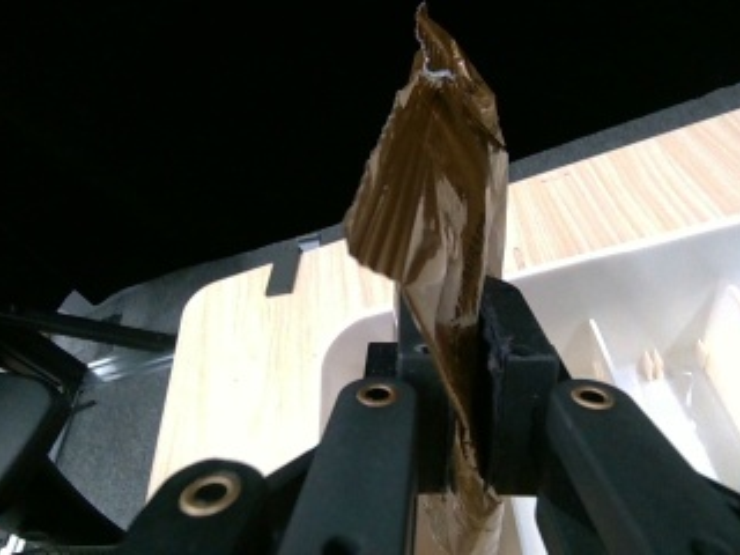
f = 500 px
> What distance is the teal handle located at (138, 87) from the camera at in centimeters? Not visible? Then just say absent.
absent
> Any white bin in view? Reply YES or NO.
YES
